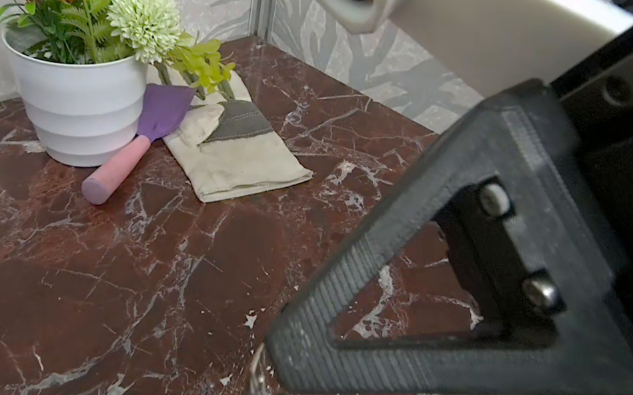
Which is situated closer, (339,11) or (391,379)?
(391,379)

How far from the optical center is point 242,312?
0.358 meters

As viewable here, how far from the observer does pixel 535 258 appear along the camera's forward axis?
108mm

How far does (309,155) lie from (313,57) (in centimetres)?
32.6

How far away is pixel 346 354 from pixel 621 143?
2.85 inches

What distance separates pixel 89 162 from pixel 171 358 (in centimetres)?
22.0

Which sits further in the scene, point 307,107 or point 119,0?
point 307,107

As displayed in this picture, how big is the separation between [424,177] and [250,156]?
404 millimetres

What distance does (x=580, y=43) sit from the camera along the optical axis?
11.8 centimetres

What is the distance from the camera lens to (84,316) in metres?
0.320

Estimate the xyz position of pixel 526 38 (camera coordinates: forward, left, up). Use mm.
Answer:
(126, -56, 40)

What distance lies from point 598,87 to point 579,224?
1.16 inches

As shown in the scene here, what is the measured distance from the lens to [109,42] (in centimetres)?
38.2

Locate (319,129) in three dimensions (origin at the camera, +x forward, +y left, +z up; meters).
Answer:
(0.588, 0.000, 0.084)

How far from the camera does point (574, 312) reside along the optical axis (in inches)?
4.16

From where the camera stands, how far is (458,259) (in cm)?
13.7

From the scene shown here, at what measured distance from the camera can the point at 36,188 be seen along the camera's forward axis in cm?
39.9

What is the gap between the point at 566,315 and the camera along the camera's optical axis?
10.6cm

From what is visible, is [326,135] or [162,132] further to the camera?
[326,135]

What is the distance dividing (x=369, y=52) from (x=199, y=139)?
362 millimetres

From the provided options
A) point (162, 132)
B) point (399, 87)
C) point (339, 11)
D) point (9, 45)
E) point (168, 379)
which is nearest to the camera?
point (339, 11)

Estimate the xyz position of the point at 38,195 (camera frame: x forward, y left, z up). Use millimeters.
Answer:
(394, 262, 2)

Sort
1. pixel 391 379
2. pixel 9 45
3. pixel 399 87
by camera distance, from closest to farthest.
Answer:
pixel 391 379
pixel 9 45
pixel 399 87
